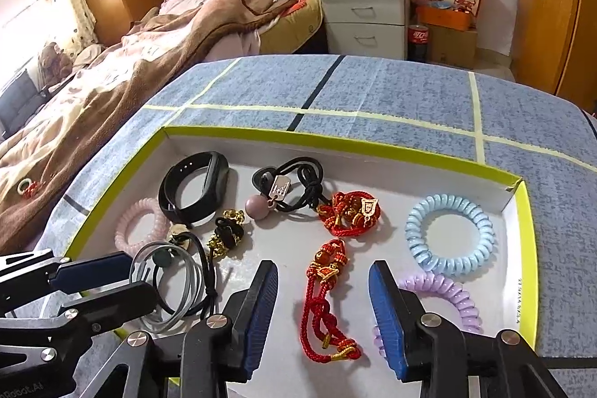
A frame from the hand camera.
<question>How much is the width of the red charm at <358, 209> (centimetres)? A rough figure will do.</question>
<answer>3cm</answer>
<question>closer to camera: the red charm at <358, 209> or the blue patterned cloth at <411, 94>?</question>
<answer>the red charm</answer>
